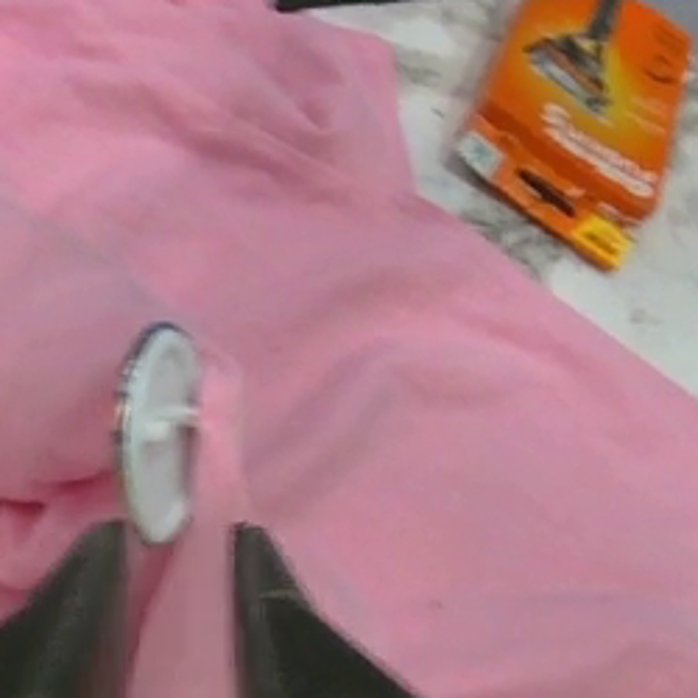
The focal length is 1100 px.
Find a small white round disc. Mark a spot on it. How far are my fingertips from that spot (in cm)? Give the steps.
Where the fingertips would meet: at (178, 550), depth: about 14.9 cm
Small white round disc: at (157, 386), depth: about 20.3 cm
Ahead = object depth - fingertip depth = 20.3 - 14.9 = 5.4 cm
Right of the fingertips: about -0.6 cm
Down from the fingertips: about -2.4 cm
Straight-line distance = sqrt(ahead^2 + right^2 + down^2) = sqrt(5.4^2 + (-0.6)^2 + (-2.4)^2) = 5.9 cm
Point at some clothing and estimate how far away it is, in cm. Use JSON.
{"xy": [121, 146], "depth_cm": 43.8}
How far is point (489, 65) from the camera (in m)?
0.57
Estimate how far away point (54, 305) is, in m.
0.28
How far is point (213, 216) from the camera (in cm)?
43.7
